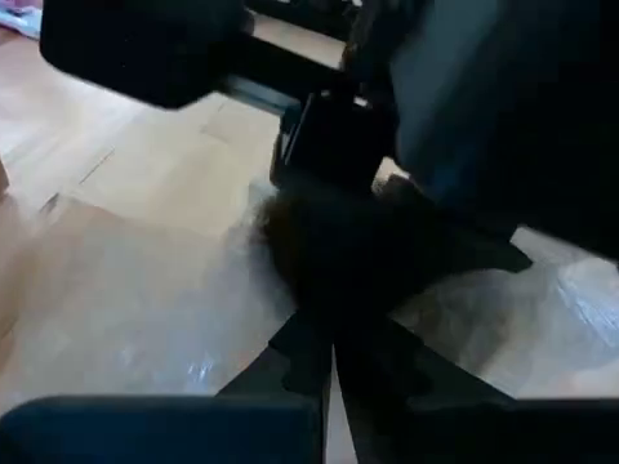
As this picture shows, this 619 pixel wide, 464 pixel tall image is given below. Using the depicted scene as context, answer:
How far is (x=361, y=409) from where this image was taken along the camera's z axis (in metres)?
0.078

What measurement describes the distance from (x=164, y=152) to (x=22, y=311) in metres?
0.140

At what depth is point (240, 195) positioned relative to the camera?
280 millimetres

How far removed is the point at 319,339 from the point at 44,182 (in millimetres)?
241

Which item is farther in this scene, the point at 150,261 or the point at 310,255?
the point at 150,261

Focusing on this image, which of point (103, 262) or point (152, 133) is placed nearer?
point (103, 262)

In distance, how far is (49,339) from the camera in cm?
18.6

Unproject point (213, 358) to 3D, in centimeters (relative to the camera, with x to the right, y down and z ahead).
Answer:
(-4.7, 6.2, 20.0)

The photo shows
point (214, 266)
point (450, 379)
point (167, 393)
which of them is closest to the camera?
point (450, 379)

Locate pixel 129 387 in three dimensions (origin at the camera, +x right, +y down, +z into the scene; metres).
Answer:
(-0.080, 0.069, 0.181)

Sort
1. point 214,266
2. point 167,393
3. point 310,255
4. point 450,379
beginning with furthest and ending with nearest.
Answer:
point 214,266
point 167,393
point 310,255
point 450,379

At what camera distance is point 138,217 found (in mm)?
246

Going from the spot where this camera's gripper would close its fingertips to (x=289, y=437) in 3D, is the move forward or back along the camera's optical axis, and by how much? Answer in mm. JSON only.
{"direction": "back", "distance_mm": 75}

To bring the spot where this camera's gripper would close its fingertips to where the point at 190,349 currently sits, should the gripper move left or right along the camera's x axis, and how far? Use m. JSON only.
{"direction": "left", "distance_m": 0.064}

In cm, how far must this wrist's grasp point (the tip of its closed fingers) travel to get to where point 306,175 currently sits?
3.9

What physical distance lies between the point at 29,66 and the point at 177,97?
30.1 cm

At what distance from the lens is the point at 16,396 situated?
16.7 cm

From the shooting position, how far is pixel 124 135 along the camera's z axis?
29.2 cm

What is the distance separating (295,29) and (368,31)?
41.9 cm

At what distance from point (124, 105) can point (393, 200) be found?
26.7 centimetres

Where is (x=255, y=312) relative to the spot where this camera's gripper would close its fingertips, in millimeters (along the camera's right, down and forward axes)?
(-35, 23, 113)

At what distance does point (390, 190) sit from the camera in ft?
0.418

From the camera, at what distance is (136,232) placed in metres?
0.239

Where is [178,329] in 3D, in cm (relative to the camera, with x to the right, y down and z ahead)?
(-6.5, 4.9, 20.5)

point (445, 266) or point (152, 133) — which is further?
point (152, 133)

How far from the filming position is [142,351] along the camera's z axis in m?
0.194

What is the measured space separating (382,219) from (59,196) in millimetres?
205
